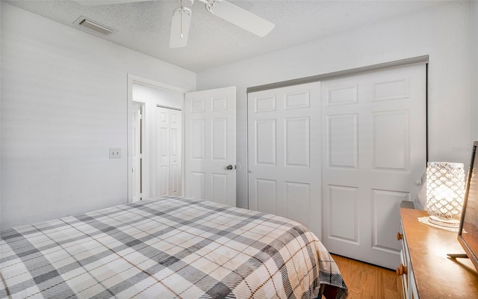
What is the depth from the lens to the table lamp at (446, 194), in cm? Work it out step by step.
Edge pixels: (445, 162), (445, 227)
Actual size across the line of sight ≈ 34.9 cm
Apparent size = 227 - 162 = 65 px
Focal length ≈ 210 px
Distance from the camera = focal length * actual size / apparent size = 210 * 34.9 / 65 = 112.8 cm
